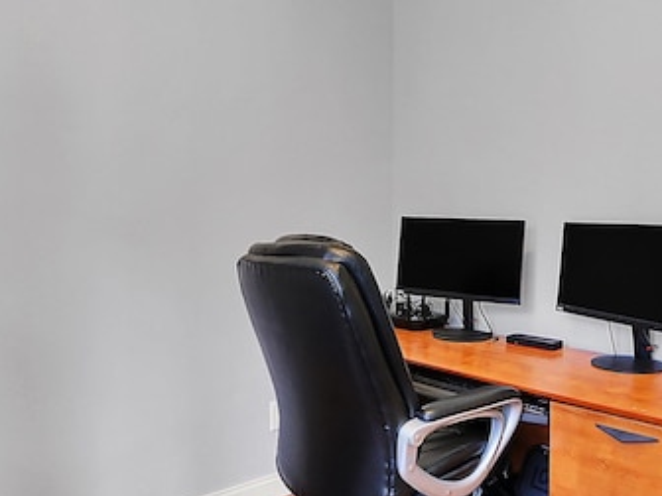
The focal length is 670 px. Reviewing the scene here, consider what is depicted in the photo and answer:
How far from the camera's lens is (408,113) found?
10.9 feet

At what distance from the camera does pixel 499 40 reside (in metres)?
2.86

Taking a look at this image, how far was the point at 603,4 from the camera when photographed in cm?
245

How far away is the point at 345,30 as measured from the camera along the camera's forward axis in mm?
3203

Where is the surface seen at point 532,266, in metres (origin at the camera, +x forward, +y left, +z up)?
(2.79, -0.86, -0.08)

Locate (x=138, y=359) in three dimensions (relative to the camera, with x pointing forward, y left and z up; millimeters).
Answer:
(2654, 708, -410)

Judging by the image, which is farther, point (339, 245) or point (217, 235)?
point (217, 235)

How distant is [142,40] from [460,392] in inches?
68.2

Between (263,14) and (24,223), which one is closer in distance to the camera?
(24,223)

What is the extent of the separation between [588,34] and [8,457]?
8.40 ft

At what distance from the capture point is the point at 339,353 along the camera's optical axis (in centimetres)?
171

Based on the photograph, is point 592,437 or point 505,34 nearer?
point 592,437

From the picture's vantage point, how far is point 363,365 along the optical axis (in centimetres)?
169

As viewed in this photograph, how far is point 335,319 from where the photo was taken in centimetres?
166

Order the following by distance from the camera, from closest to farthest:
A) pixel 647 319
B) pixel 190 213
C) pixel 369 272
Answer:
pixel 369 272
pixel 647 319
pixel 190 213

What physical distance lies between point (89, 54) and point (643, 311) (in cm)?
210

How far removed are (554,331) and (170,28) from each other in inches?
76.9

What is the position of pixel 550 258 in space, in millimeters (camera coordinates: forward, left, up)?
(2715, -911, -44)

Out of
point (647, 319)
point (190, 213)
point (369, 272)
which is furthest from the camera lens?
point (190, 213)

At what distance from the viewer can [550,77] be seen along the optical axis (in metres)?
2.67

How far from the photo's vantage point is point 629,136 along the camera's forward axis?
2392 mm

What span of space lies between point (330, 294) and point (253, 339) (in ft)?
4.61

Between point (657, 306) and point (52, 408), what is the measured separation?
2.05 meters
